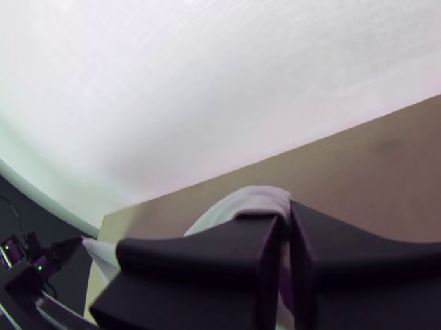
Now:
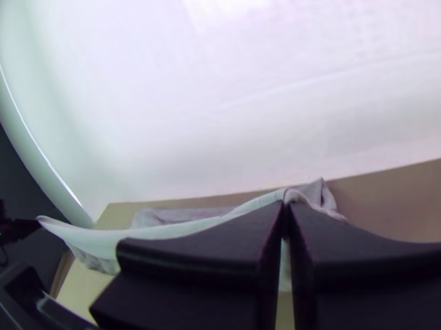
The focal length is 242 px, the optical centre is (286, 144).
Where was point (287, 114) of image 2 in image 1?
[247, 7]
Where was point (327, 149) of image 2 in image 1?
[351, 59]
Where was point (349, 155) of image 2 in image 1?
[397, 63]
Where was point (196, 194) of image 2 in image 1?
[174, 185]
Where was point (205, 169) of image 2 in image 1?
[164, 149]
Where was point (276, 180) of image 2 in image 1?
[274, 138]
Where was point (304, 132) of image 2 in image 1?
[296, 34]
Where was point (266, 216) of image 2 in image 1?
on the gripper
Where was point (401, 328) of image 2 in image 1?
on the gripper
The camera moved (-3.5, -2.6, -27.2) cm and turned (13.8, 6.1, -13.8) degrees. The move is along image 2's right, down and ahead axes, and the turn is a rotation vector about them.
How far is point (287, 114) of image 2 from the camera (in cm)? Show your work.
In image 1: (247, 7)
Lens distortion: too large to triangulate
Estimated depth ≈ 49.7 cm
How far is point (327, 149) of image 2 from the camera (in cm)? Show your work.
In image 1: (351, 59)
Lens distortion: too large to triangulate
Estimated depth ≈ 53.3 cm
